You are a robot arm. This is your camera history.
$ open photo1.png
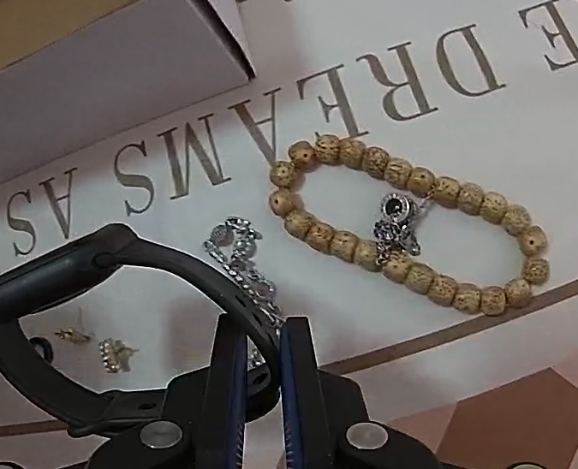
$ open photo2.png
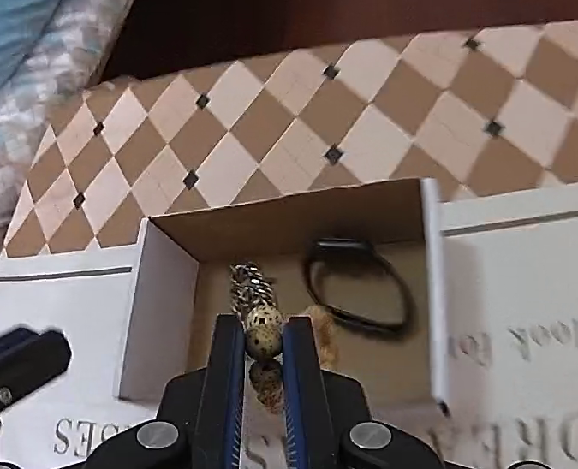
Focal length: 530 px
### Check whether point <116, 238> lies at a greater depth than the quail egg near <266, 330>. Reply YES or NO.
YES

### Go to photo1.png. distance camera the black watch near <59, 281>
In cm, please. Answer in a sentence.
In camera coordinates, the black watch near <59, 281> has a depth of 11.3cm.

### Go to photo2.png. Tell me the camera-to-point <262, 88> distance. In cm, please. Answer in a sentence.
In camera coordinates, point <262, 88> has a depth of 44.6cm.

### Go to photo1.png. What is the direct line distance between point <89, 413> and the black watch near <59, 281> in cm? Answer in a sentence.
distance from point <89, 413> to the black watch near <59, 281> is roughly 3.6cm

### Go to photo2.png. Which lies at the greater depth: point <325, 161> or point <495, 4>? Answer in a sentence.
Between point <325, 161> and point <495, 4>, the more distant from the lens is point <495, 4>.

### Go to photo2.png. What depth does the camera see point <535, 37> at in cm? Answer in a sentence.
The camera sees point <535, 37> at a depth of 37.2cm.

